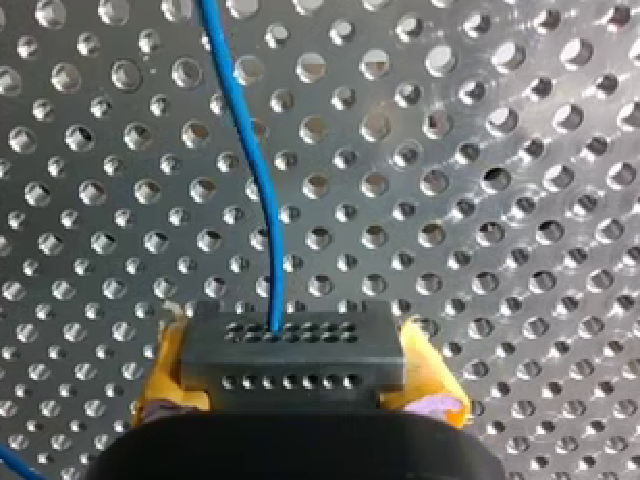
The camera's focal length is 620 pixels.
Work out how far the surface at x=73, y=142 is from the camera's viewpoint.
Answer:
approx. 213 mm
Estimate depth: the surface at x=3, y=73.
Answer:
approx. 203 mm
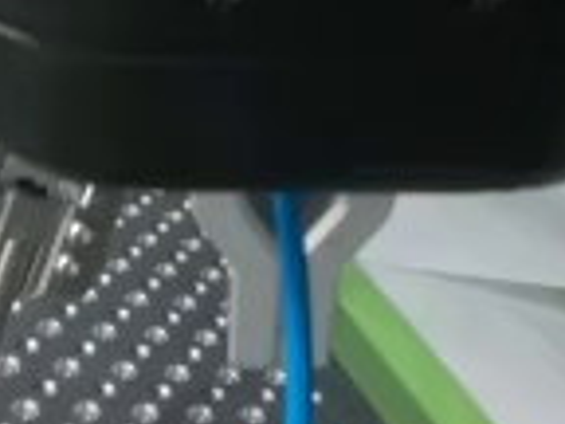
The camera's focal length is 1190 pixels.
Work out how far the surface at x=410, y=331 is from the camera's viewpoint.
Answer:
approx. 479 mm
Estimate depth: the surface at x=508, y=319.
Answer:
approx. 531 mm
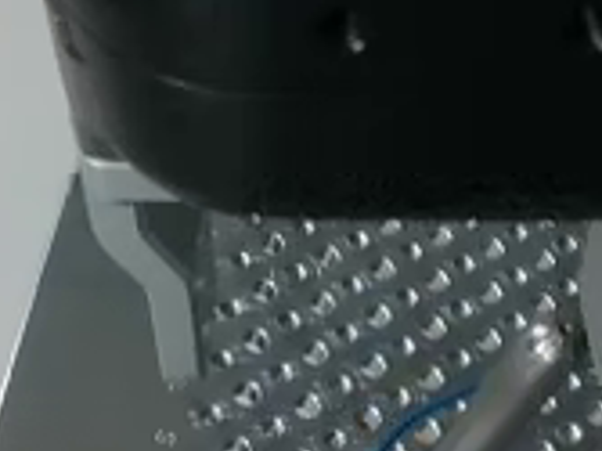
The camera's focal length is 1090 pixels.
Work out how far the surface at x=517, y=283 is from the camera's viewpoint.
Answer:
approx. 394 mm
Estimate depth: the surface at x=499, y=340.
Answer:
approx. 381 mm
